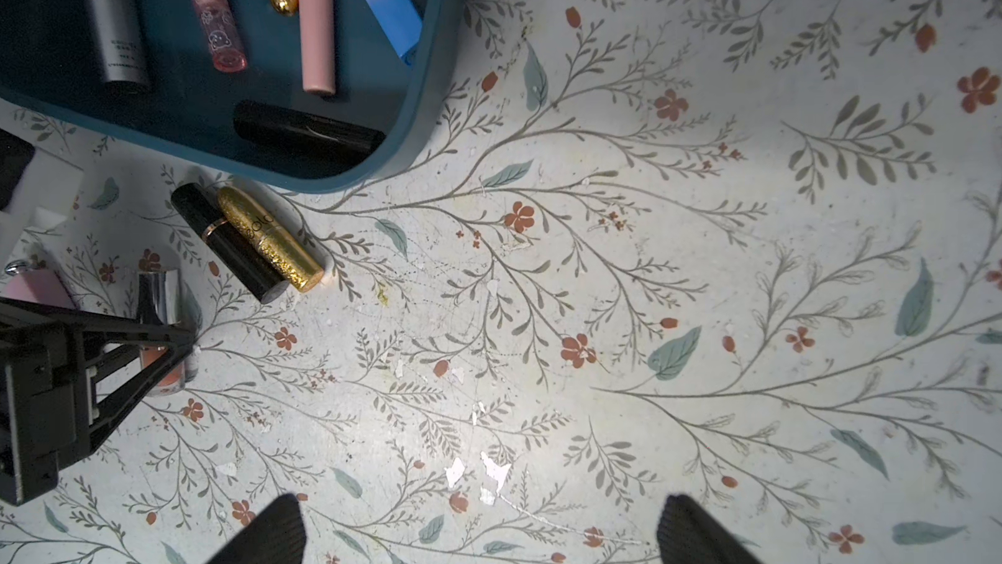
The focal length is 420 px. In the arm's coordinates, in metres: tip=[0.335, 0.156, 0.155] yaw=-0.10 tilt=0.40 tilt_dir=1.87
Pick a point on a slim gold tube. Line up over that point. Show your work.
Slim gold tube: pixel (255, 222)
Where the gripper would land: (533, 353)
Offset right in the picture ~ -0.157 m
Offset up in the picture ~ 0.068 m
Picture right, in the arm's axes = (cos(yaw), sin(yaw)) = (cos(-0.10), sin(-0.10)) = (0.995, -0.100)
Picture up, in the arm's axes = (-sin(yaw), cos(yaw)) = (0.100, 0.995)
Move = offset right * picture right + offset up * picture up = -0.157 * (0.995, -0.100) + 0.068 * (0.100, 0.995) = (-0.149, 0.083) m
New position = tip + move = (0.335, 0.156) + (-0.149, 0.083) = (0.186, 0.239) m
Length of the move = sqrt((-0.149)**2 + 0.083**2) = 0.171 m
Lined up to begin with (within 0.02 m)? 0.171 >= 0.02, so no
